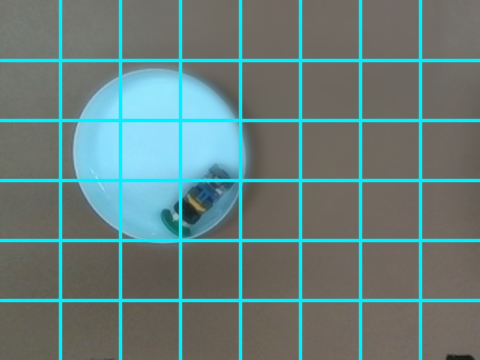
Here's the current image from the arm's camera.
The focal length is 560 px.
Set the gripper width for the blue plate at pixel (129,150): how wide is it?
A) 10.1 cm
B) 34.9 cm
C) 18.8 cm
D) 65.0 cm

C

